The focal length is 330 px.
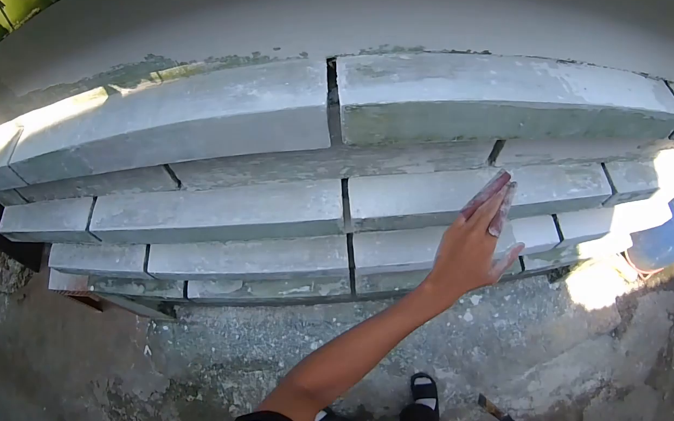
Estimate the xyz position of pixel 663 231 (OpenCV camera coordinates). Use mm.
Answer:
(1572, 140, 1035)

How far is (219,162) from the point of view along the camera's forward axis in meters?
0.552

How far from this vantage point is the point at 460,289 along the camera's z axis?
408 mm

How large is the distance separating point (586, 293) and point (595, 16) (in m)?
1.583

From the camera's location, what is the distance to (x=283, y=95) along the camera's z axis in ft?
1.159

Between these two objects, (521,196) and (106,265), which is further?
(106,265)

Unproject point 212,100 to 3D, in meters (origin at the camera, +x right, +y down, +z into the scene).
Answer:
(-0.152, -0.127, 0.362)

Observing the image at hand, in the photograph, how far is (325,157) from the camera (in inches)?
22.18

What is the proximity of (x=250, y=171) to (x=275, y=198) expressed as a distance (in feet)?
0.225

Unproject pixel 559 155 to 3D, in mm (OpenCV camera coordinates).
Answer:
(460, -111, 575)

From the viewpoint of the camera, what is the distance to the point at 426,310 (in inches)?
16.41

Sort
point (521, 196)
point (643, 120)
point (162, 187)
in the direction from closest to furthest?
point (643, 120), point (521, 196), point (162, 187)

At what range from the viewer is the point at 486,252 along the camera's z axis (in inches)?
15.53

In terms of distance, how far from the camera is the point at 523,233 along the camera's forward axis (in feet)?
2.722

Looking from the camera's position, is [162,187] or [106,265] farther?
[106,265]

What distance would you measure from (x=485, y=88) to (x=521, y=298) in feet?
4.799

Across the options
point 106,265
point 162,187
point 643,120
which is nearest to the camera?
point 643,120

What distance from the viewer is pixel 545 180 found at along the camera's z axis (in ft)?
1.919

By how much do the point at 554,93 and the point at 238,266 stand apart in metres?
0.798

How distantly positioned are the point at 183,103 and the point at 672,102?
0.762 m

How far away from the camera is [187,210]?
2.008ft

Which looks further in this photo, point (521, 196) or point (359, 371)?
point (521, 196)

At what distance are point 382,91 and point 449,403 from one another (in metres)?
1.468
